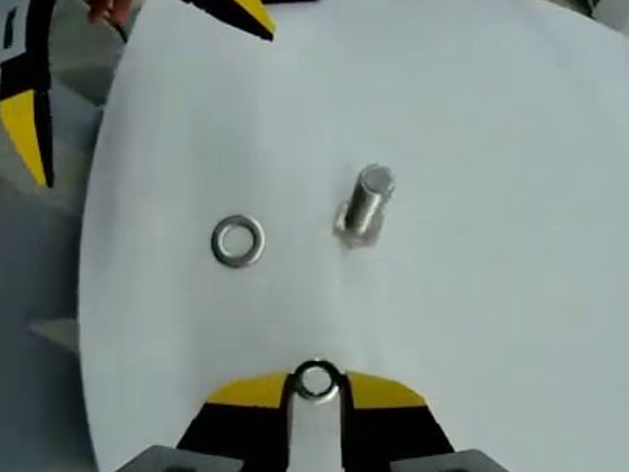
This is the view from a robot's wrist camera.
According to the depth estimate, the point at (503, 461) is 17 centimeters from the camera.
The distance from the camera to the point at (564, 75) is 30 centimeters.
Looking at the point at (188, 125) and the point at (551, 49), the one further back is the point at (551, 49).
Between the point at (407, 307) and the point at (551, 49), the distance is 41 centimeters.
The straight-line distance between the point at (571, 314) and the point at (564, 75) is 30 centimeters.
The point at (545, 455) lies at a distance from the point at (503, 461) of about 4 centimeters.
